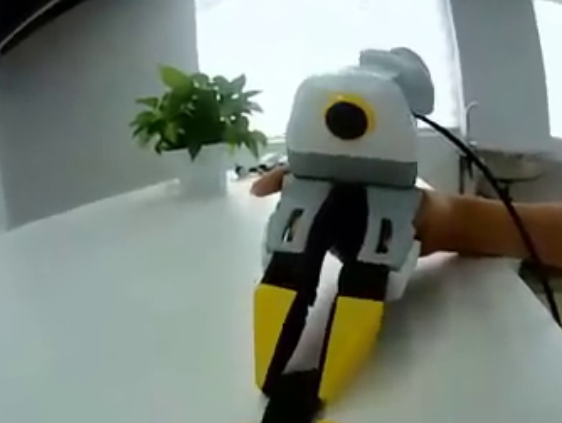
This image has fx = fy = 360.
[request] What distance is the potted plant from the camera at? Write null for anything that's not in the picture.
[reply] 0.88 m
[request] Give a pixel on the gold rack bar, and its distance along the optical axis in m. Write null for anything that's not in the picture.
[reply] null
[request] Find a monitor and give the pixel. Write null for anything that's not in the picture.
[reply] null
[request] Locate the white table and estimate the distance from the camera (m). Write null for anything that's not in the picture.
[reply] x=2, y=378, 0.14 m
